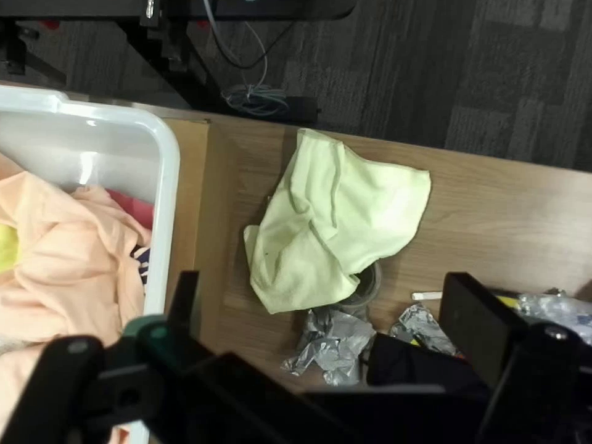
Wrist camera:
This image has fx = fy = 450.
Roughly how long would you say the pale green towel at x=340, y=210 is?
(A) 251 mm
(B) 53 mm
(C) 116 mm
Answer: A
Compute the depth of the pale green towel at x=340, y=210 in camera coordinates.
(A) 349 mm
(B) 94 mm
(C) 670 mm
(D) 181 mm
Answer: C
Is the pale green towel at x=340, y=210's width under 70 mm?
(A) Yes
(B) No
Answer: B
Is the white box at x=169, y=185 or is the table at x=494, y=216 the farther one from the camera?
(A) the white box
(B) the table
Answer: B
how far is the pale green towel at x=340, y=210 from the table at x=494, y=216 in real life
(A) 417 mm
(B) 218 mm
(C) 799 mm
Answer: B
